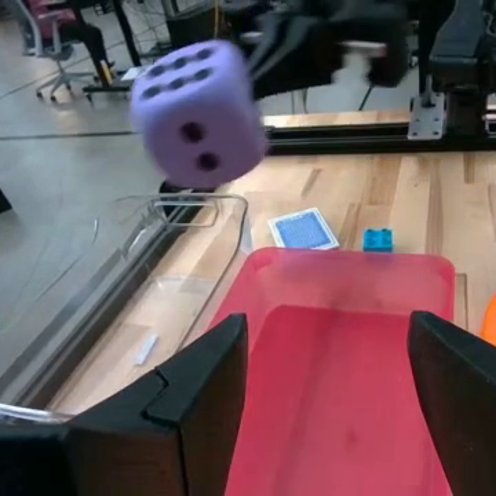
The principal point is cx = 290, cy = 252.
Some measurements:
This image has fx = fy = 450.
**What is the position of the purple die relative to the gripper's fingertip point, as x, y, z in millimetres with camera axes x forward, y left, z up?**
[188, 71, 113]

